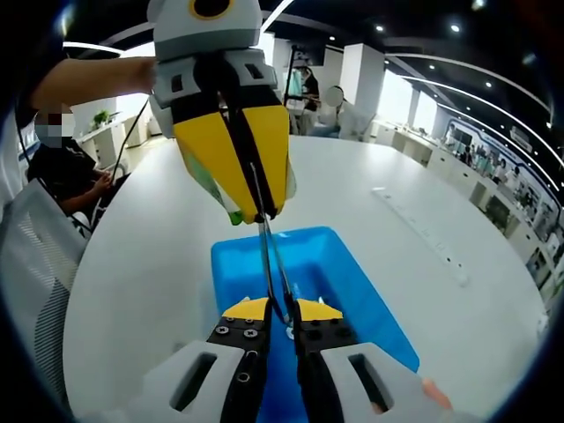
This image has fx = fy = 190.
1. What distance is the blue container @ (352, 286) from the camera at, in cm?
about 15.5 centimeters
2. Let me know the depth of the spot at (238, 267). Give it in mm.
about 175 millimeters
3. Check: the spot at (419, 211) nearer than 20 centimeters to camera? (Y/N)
N
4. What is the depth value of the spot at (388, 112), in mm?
about 3577 millimeters
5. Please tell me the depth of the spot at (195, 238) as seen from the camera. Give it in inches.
about 8.9 inches
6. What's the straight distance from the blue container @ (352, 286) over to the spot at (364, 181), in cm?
about 34.0 centimeters
